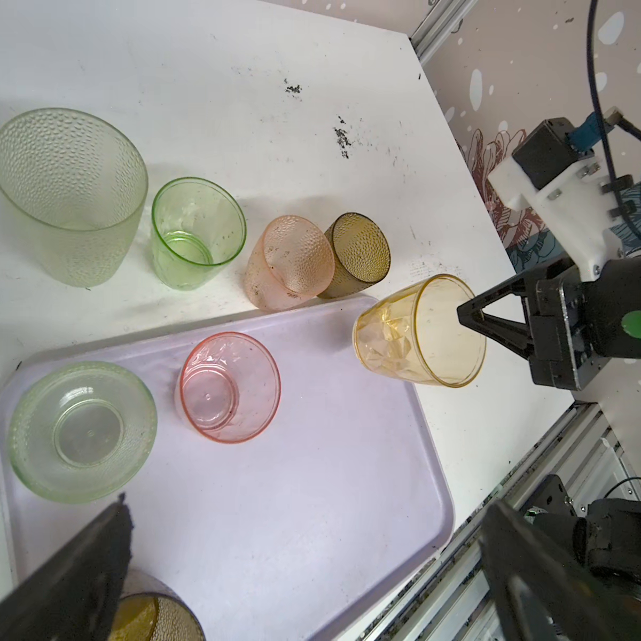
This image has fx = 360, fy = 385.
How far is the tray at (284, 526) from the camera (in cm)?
32.6
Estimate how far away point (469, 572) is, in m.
0.412
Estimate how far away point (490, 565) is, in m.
0.091
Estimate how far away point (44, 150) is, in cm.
22.2
